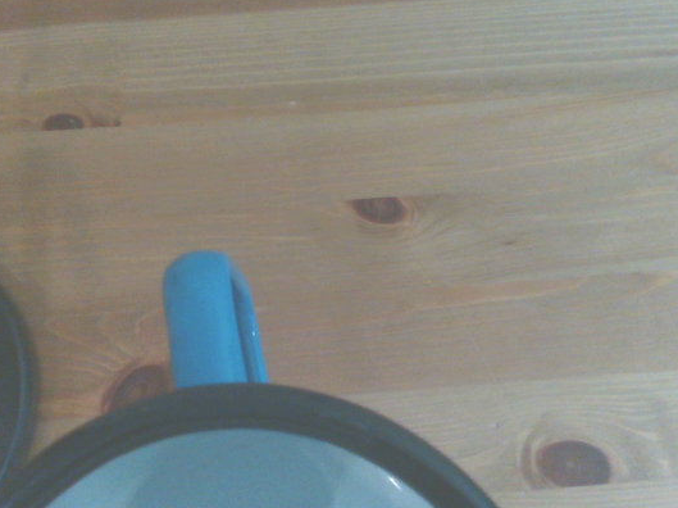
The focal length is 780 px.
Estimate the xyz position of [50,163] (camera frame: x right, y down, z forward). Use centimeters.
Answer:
(-13.8, -4.3, 37.1)

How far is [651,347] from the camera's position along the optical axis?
1.181 feet

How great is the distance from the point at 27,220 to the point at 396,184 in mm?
175

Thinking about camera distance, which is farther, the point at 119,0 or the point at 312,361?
the point at 119,0

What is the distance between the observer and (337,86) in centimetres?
38.7

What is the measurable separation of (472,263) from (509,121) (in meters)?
0.08

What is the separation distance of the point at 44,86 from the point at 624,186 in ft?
0.94

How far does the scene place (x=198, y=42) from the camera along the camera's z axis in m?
0.39

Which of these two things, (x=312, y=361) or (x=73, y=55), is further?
(x=73, y=55)

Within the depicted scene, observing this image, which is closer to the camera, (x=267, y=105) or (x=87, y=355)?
(x=87, y=355)

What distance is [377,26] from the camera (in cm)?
39.7

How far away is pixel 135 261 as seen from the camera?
361 mm

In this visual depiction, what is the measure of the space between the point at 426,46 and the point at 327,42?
0.05 metres

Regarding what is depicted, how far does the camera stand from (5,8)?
391 mm

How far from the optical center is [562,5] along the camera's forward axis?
0.40 meters

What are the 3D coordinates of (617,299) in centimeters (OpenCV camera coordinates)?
(12.9, 2.1, 36.6)

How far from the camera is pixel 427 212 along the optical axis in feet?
1.22

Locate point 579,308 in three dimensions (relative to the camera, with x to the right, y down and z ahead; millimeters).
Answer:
(111, 25, 364)

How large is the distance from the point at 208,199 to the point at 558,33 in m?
0.20

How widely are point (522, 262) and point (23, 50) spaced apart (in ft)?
0.87

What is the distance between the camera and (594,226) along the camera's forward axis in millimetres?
375
